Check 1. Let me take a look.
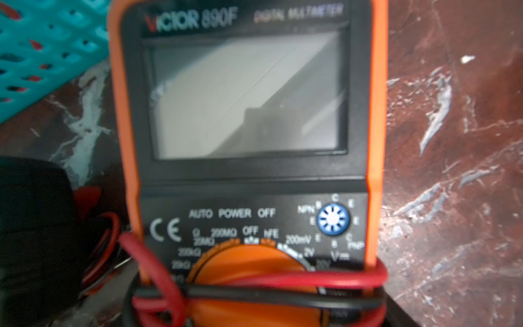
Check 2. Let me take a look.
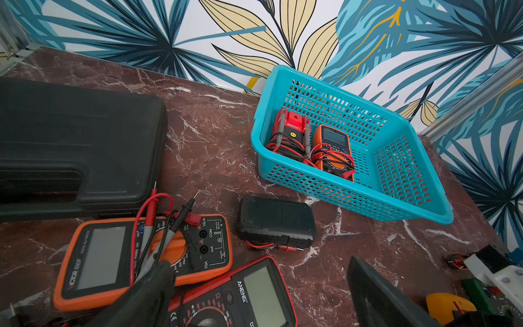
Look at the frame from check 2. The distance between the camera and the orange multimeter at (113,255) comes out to 199 mm.
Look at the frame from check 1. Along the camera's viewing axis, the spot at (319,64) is 55 mm out.
